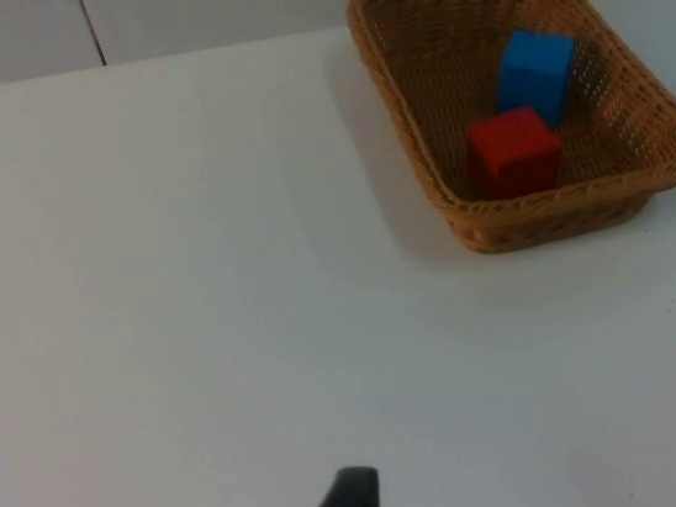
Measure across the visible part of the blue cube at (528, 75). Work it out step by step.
Actual size ≈ 5.2 cm
Edge pixels: (500, 70), (566, 83)
Size in the image = √((566 - 500)² + (83 - 70)²) = 67 px
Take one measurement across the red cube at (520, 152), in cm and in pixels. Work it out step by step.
Actual size ≈ 6.9 cm
Edge pixels: (467, 166), (560, 142)
Size in the image = √((560 - 467)² + (166 - 142)²) = 96 px
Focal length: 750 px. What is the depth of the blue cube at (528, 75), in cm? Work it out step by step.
Depth = focal length · actual size / size in the image = 750 · 5.2 / 67 = 58.2 cm
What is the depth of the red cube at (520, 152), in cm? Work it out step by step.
Depth = focal length · actual size / size in the image = 750 · 6.9 / 96 = 53.9 cm
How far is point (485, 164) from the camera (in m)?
0.53
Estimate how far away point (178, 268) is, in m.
0.54
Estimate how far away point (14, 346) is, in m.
0.50
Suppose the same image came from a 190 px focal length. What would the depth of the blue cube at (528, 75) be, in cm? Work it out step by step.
Depth = focal length · actual size / size in the image = 190 · 5.2 / 67 = 14.7 cm
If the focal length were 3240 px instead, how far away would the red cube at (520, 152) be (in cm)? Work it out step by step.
Depth = focal length · actual size / size in the image = 3240 · 6.9 / 96 = 232.9 cm
